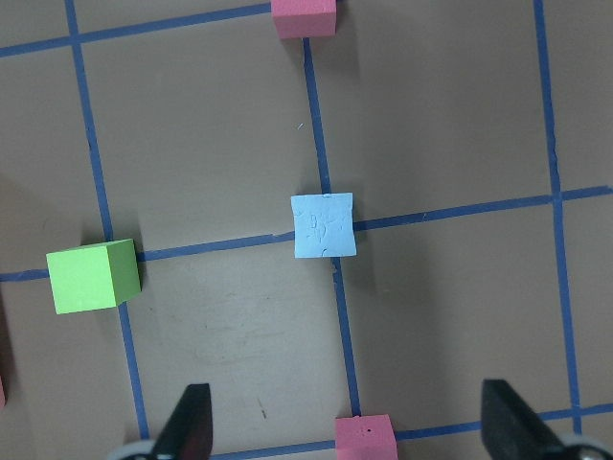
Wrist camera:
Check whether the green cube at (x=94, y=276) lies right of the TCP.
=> no
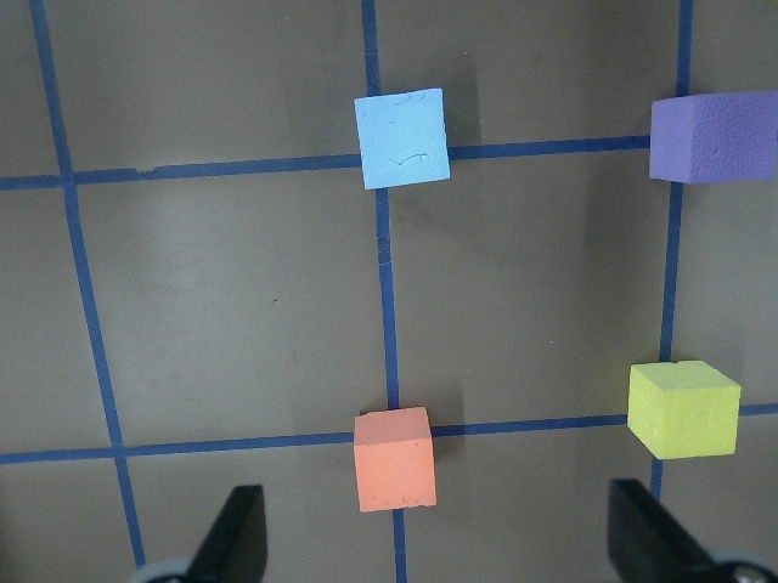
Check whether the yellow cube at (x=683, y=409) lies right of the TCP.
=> yes
